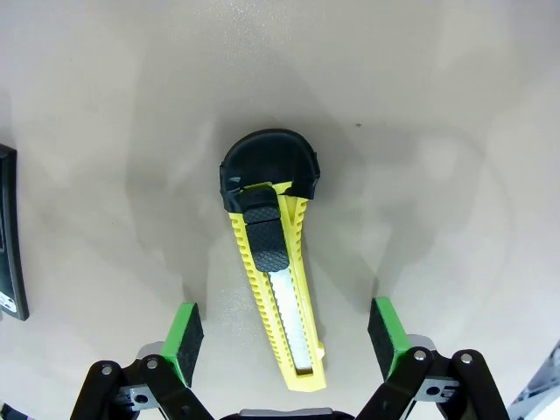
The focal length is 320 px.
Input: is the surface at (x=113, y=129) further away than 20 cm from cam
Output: No
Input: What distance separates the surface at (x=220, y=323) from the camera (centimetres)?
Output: ~15.7 cm
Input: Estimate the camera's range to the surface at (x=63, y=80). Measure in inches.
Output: ~4.2 in
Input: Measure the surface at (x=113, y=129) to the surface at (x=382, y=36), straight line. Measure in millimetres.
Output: ~113 mm
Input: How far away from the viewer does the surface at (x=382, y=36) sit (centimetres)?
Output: ~10.3 cm
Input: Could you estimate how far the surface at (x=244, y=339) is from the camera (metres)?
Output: ~0.162 m
